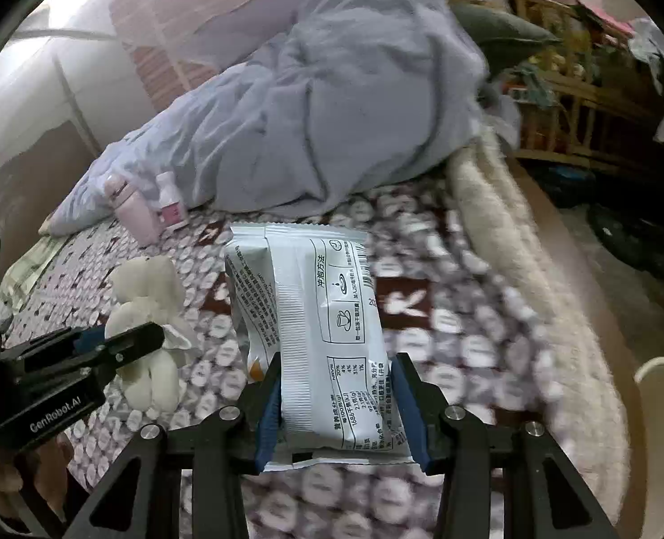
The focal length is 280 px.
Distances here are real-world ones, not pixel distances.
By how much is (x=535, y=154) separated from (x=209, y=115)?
98.9cm

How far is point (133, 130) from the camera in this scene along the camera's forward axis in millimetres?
1341

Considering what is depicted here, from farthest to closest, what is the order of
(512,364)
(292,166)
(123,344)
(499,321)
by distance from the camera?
1. (292,166)
2. (499,321)
3. (512,364)
4. (123,344)

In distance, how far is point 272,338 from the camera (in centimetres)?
11.8

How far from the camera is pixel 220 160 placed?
1.069 ft

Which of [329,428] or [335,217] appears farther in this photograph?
[335,217]

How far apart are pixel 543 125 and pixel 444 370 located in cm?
98.3

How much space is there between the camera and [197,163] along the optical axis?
352 millimetres

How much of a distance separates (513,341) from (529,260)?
0.193 feet

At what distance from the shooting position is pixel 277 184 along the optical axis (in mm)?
325

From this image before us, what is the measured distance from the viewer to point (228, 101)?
13.21 inches

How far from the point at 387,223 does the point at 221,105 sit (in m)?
0.30

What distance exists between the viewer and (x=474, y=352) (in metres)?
0.17

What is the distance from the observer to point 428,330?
19.5cm

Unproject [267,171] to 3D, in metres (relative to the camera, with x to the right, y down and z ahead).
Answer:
(-0.079, -0.121, 0.317)

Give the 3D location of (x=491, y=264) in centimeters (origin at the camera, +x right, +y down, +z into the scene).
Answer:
(12.1, -0.6, 18.6)

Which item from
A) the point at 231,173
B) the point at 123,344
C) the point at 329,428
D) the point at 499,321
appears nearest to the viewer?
the point at 329,428

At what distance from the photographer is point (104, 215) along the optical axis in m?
0.71

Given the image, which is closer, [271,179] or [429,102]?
[429,102]

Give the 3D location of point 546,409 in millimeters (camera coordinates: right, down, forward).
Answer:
(120, 76, 104)

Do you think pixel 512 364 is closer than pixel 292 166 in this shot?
Yes

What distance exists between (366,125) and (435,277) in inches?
6.26

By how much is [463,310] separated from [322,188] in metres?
0.20
